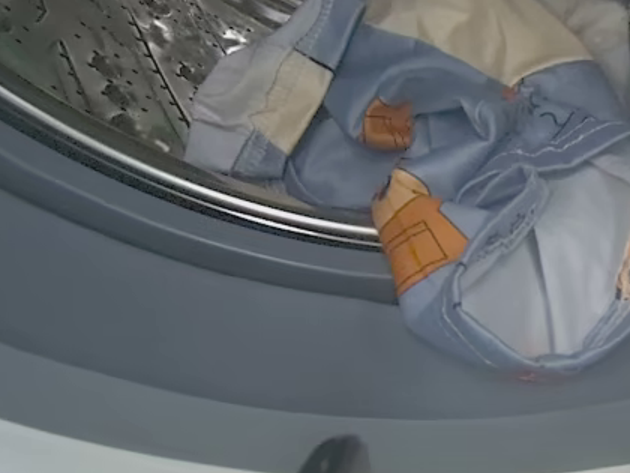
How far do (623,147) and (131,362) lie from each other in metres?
0.14

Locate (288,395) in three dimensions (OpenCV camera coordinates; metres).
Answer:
(-0.006, 0.039, 0.185)

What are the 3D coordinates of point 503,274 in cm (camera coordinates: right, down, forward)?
(4.8, 1.0, 18.7)

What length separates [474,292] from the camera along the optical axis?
0.19 meters

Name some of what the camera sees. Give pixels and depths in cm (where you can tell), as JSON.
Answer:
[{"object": "grey gasket", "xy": [26, 305], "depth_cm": 19.2}, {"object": "clothes", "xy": [491, 171]}]

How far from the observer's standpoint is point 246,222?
23.5 cm

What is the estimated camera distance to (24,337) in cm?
18.5

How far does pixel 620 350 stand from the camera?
16.5 cm

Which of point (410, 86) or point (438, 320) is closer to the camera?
point (438, 320)

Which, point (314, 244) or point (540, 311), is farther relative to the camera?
point (314, 244)

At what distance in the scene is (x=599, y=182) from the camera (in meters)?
0.19

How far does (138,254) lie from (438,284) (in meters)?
0.08

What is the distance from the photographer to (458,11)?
27.4 centimetres

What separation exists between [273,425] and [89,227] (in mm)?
76

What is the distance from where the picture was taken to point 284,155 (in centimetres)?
31.2

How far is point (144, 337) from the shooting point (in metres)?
0.20

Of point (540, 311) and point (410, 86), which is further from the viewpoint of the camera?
point (410, 86)

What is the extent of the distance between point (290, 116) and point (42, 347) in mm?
150
